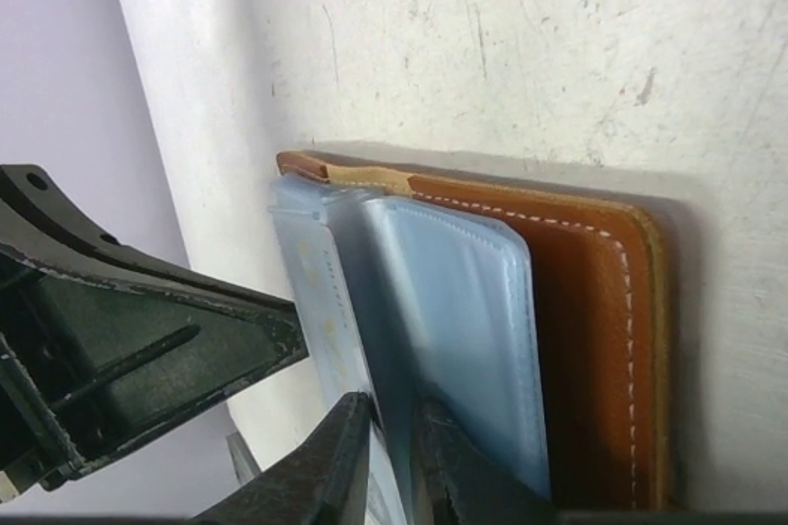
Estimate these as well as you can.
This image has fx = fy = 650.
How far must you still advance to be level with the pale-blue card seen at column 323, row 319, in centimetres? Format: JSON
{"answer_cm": 2.6}
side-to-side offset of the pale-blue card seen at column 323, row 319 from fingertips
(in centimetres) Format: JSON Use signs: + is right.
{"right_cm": -1.7}
